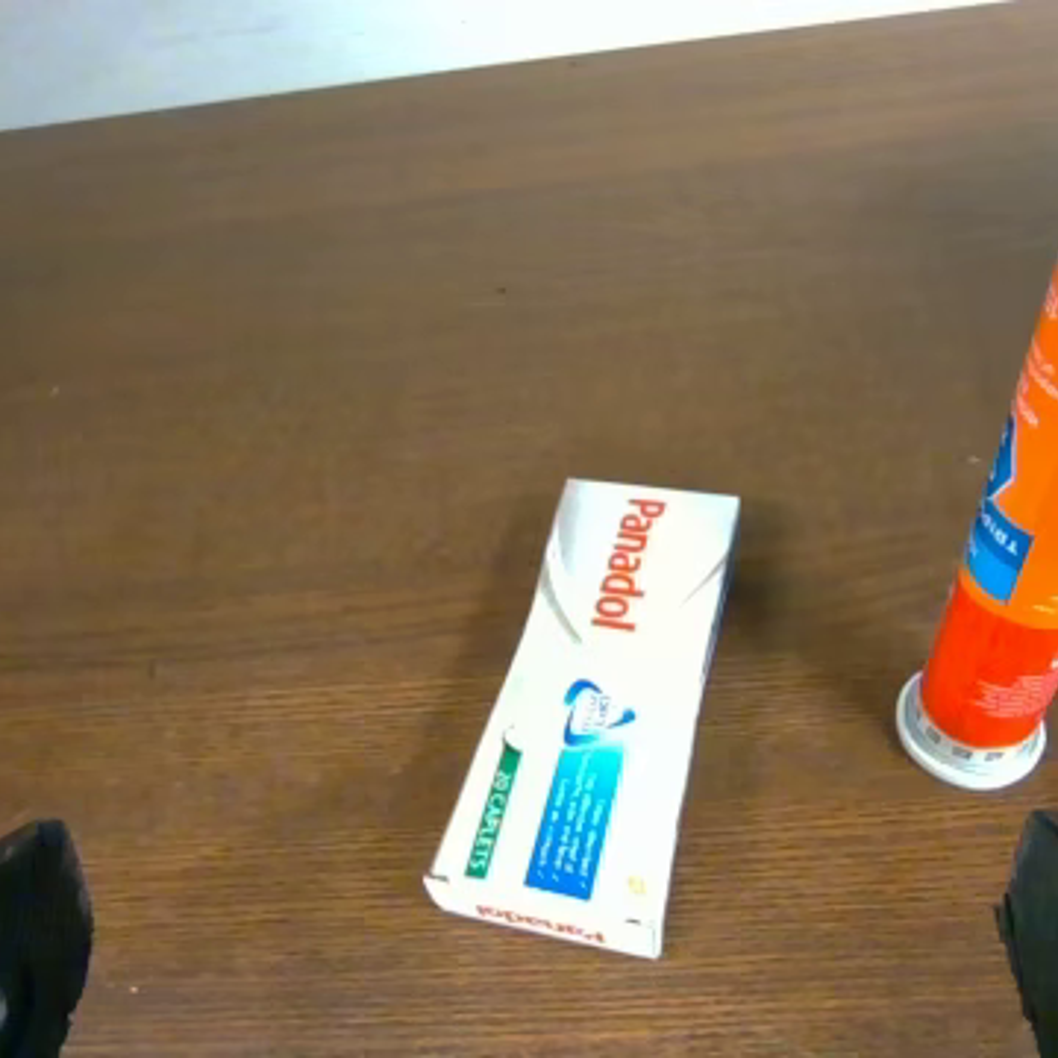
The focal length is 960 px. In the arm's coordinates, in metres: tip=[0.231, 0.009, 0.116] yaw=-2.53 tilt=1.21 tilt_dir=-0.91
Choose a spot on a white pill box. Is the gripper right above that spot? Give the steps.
White pill box: at (556, 853)
Where the gripper would land: below the picture
Error right in the picture ≈ -0.010 m
Error up in the picture ≈ 0.049 m
Picture right, in the arm's axes = (cos(yaw), sin(yaw)) = (cos(-2.53), sin(-2.53)) = (-0.819, -0.574)
Picture up, in the arm's axes = (-sin(yaw), cos(yaw)) = (0.574, -0.819)
Move = error right × picture right + error up × picture up = -0.010 × (-0.819, -0.574) + 0.049 × (0.574, -0.819) = (0.036, -0.034) m
Target = tip + move = (0.231, 0.009) + (0.036, -0.034) = (0.267, -0.025) m
Distance to move = √(0.036² + (-0.034)²) = 0.050 m
Lined up (within 0.02 m)? 0.050 ≥ 0.02, so no
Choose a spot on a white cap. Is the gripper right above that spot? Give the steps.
White cap: at (980, 768)
Where the gripper would land: below the picture
Error right in the picture ≈ 0.089 m
Error up in the picture ≈ 0.074 m
Picture right, in the arm's axes = (cos(yaw), sin(yaw)) = (cos(-2.53), sin(-2.53)) = (-0.819, -0.574)
Picture up, in the arm's axes = (-sin(yaw), cos(yaw)) = (0.574, -0.819)
Move = error right × picture right + error up × picture up = 0.089 × (-0.819, -0.574) + 0.074 × (0.574, -0.819) = (-0.030, -0.112) m
Target = tip + move = (0.231, 0.009) + (-0.030, -0.112) = (0.201, -0.103) m
Distance to move = √((-0.030)² + (-0.112)²) = 0.116 m
Lined up (within 0.02 m)? 0.116 ≥ 0.02, so no
